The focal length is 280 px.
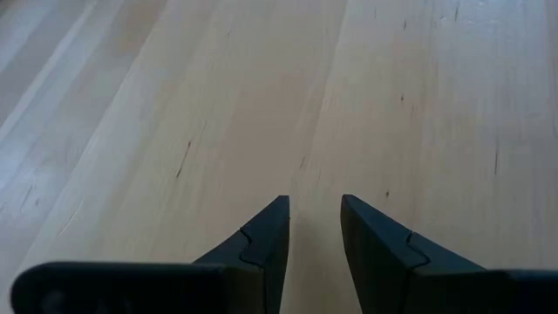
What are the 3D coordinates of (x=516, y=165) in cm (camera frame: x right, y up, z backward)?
(9.3, -0.2, -11.0)

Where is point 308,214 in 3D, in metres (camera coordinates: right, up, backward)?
(0.012, -0.024, -0.122)

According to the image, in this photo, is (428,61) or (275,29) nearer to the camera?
(428,61)

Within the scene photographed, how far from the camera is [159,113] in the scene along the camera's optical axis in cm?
17.0

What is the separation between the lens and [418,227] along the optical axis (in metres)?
0.11

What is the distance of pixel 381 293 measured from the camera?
0.07m

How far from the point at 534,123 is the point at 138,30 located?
9.79 inches

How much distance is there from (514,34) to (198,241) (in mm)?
179

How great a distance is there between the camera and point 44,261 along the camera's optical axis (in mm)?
147

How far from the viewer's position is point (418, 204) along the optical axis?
0.11 meters

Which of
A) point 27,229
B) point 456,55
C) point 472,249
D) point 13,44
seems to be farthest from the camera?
point 13,44

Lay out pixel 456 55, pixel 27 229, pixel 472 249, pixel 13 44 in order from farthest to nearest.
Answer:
1. pixel 13 44
2. pixel 27 229
3. pixel 456 55
4. pixel 472 249

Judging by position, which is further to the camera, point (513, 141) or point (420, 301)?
point (513, 141)

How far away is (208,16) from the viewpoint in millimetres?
198

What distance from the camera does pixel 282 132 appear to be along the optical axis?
0.469 feet

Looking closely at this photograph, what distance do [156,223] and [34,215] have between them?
8.5cm

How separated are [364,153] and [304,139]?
29 millimetres

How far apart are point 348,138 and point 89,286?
0.12 metres

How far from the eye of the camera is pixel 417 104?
131 millimetres

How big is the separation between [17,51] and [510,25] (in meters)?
0.36

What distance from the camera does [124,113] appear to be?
7.02 inches

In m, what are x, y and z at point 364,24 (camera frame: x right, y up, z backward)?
(0.047, 0.076, -0.159)

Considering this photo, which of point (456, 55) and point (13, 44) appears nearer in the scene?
point (456, 55)
